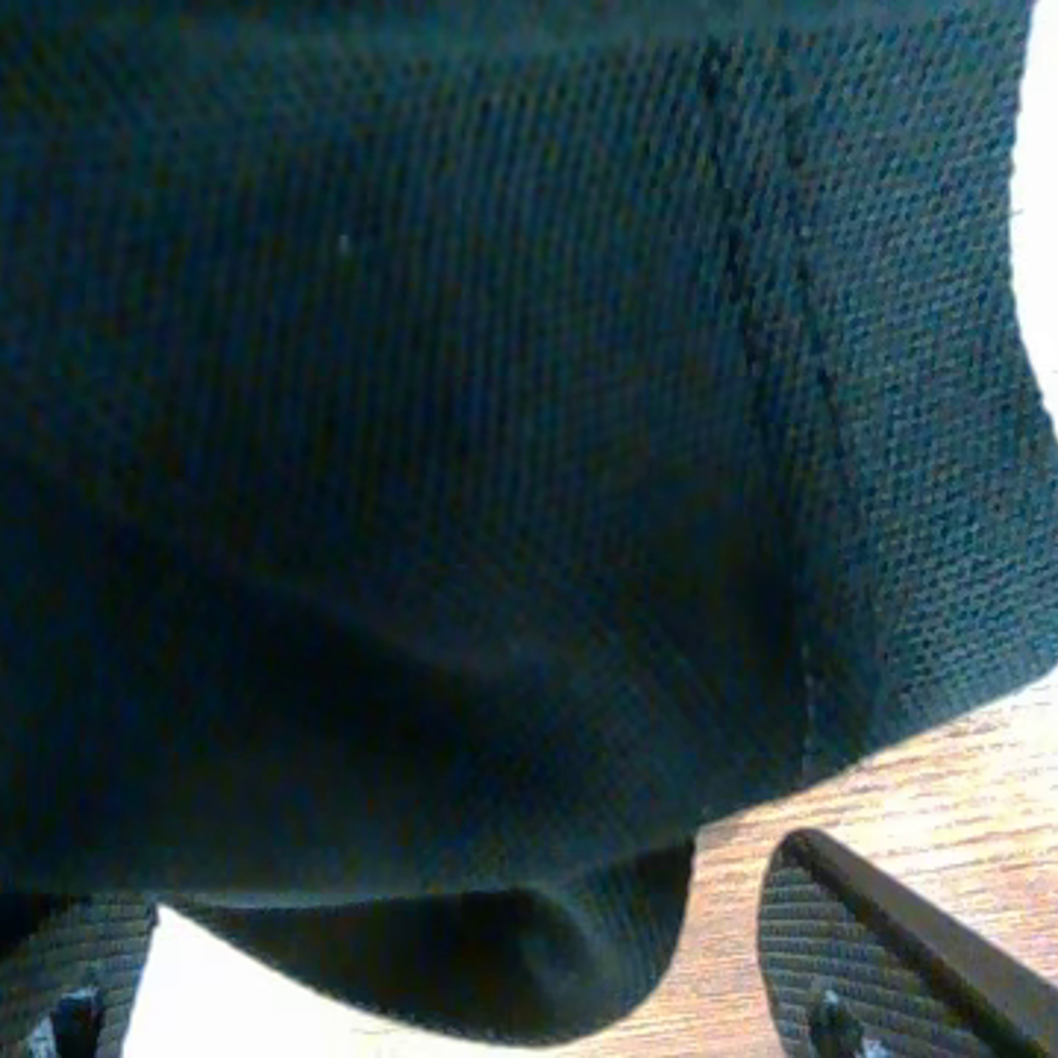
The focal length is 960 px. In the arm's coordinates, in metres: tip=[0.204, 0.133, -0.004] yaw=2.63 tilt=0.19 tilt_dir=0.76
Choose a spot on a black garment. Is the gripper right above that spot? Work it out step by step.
Black garment: pixel (295, 465)
Going straight down, the gripper lands at: (450, 875)
Gap right in the image ~ -0.011 m
Gap up in the image ~ 0.046 m
Image right, in the arm's axes = (cos(yaw), sin(yaw)) = (cos(2.63), sin(2.63)) = (-0.872, 0.490)
Image up, in the arm's axes = (-sin(yaw), cos(yaw)) = (-0.490, -0.872)
Move = gap right * image right + gap up * image up = -0.011 * (-0.872, 0.490) + 0.046 * (-0.490, -0.872) = (-0.013, -0.046) m
Target = tip + move = (0.204, 0.133) + (-0.013, -0.046) = (0.191, 0.087) m
Distance to move = sqrt((-0.013)**2 + (-0.046)**2) = 0.048 m
Lined up (within 0.02 m)? 0.048 >= 0.02, so no
